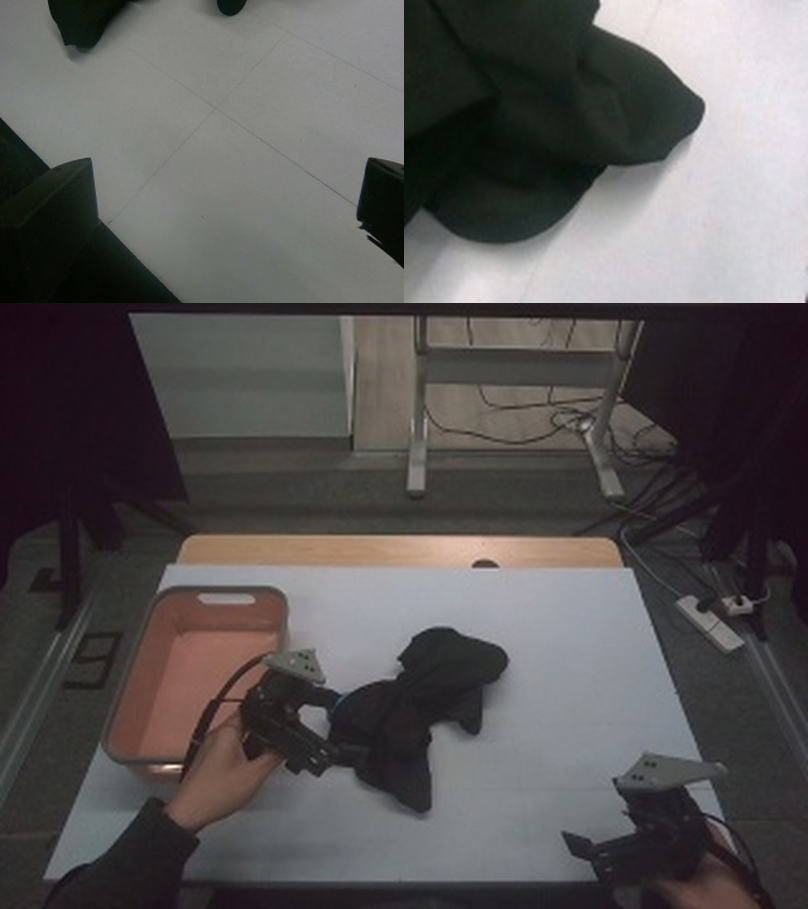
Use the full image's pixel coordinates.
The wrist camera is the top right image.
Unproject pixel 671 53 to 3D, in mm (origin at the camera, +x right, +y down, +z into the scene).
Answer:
(30, -47, 260)

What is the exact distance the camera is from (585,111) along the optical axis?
0.178 m

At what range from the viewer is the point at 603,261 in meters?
0.213

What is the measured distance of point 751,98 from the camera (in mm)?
268

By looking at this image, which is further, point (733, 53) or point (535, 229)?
point (733, 53)

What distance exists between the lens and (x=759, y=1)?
295 millimetres

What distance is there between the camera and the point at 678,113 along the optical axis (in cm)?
22.2

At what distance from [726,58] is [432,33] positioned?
6.55 inches

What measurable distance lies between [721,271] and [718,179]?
40 mm

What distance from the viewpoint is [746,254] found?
23.7 cm

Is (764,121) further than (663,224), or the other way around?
(764,121)

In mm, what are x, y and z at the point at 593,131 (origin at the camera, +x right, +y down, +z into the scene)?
(-5, -7, 182)

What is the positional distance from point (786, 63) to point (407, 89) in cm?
20.9

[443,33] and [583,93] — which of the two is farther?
[583,93]

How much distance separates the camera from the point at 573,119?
0.176m

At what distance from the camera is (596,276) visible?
210 mm

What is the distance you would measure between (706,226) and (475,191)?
0.102 m
